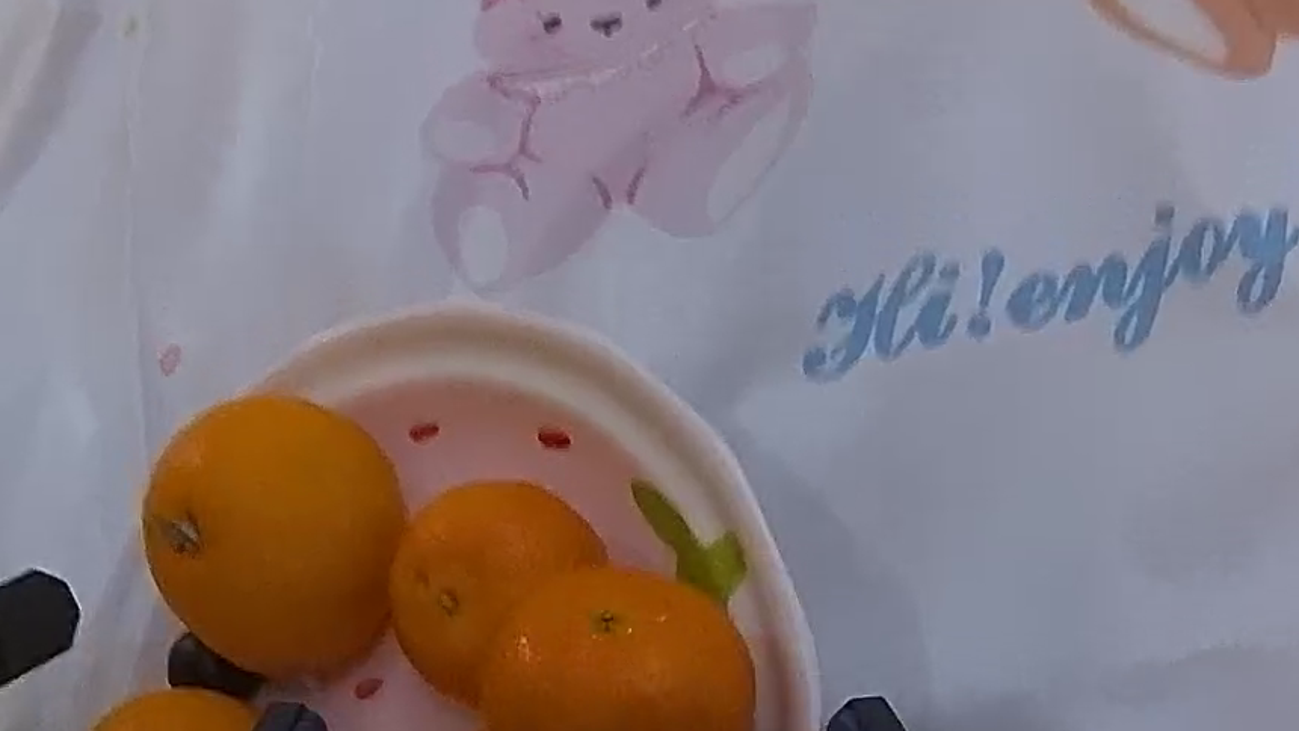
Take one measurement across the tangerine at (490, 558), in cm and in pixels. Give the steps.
Real size ≈ 4.2 cm
Opposite edges: (404, 655), (551, 492)
Size in the image = √((551 − 404)² + (655 − 492)²) = 219 px
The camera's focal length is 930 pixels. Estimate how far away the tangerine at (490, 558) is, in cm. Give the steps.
Depth = focal length × real size ÷ size in the image = 930 × 4.2 ÷ 219 = 17.8 cm
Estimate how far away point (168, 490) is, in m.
0.18
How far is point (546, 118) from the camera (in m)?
0.23
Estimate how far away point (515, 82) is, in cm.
23.5
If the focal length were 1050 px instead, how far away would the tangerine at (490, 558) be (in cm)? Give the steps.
Depth = focal length × real size ÷ size in the image = 1050 × 4.2 ÷ 219 = 20.1 cm
